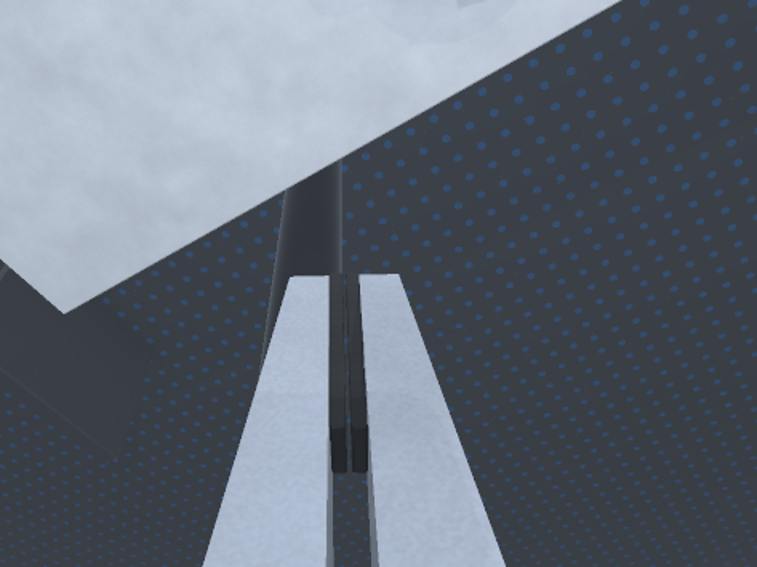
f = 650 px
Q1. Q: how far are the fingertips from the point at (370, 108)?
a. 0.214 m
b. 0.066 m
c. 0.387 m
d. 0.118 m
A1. c

